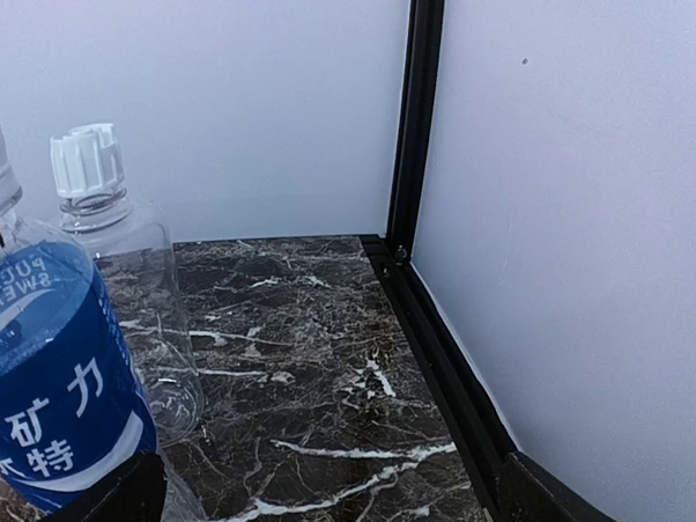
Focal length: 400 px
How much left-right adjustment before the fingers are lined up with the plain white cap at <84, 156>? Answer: 10.2 cm left
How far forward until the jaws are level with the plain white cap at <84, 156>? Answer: 8.2 cm
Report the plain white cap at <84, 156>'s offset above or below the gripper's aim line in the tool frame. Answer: 7.4 cm up
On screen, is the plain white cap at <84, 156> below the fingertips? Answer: no
